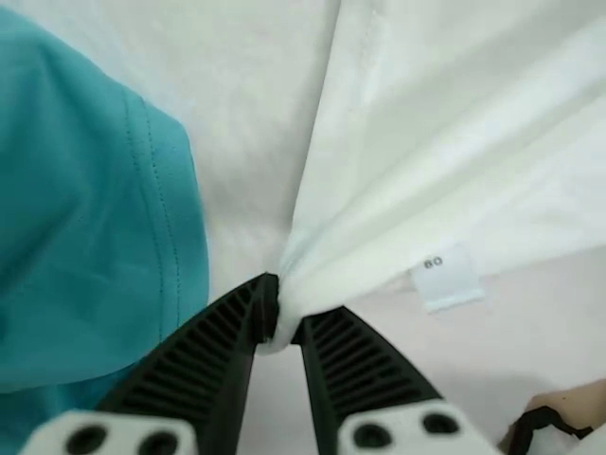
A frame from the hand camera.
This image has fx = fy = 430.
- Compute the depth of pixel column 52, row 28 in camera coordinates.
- Its depth is about 0.151 m.
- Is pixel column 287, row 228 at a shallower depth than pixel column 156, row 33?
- no
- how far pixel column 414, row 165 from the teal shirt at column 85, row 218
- 0.128 m or so.
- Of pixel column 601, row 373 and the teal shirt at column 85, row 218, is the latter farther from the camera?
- no
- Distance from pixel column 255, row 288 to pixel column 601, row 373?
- They're about 0.181 m apart.
